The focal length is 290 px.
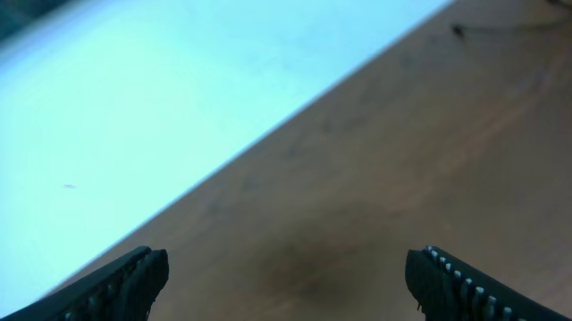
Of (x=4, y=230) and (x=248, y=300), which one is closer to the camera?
(x=248, y=300)

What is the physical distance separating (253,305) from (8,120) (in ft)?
1.520

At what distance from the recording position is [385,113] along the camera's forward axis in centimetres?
57.7

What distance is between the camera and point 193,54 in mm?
511

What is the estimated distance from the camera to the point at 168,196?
0.636m

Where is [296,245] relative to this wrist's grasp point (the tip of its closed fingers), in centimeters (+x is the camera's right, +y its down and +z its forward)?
(1.3, 10.2, 37.2)

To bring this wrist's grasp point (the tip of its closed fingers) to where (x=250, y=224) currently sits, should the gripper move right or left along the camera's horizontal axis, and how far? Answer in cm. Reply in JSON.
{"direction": "left", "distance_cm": 6.9}

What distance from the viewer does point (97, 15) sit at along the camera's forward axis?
42.3 cm

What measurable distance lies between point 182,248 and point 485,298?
0.569 m

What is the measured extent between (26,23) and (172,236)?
0.412m

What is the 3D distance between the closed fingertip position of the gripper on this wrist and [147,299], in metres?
0.043

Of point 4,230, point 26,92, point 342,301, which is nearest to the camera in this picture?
point 342,301

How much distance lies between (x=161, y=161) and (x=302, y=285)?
1.212 feet

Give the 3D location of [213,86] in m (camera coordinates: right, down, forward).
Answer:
(-0.145, -0.145, 0.557)

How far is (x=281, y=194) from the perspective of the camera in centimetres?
54.8

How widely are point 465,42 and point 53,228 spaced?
91.9 centimetres

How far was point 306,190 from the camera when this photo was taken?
0.531 metres

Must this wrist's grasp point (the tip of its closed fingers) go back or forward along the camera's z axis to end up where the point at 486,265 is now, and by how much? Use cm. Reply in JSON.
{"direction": "forward", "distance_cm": 25.4}

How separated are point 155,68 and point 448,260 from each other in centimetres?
52.8

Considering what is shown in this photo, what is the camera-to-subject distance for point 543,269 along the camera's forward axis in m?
0.326

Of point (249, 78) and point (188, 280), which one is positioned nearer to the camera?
point (188, 280)

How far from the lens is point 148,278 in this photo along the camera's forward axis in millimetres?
86

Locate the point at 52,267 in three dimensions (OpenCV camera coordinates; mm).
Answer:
(-486, 220, 590)

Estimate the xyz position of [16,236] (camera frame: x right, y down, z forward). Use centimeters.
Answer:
(-49.7, 13.8, 52.5)

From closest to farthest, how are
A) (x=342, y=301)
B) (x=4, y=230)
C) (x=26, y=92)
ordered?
(x=342, y=301), (x=26, y=92), (x=4, y=230)

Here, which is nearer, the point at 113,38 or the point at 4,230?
the point at 113,38

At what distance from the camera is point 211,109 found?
579 mm
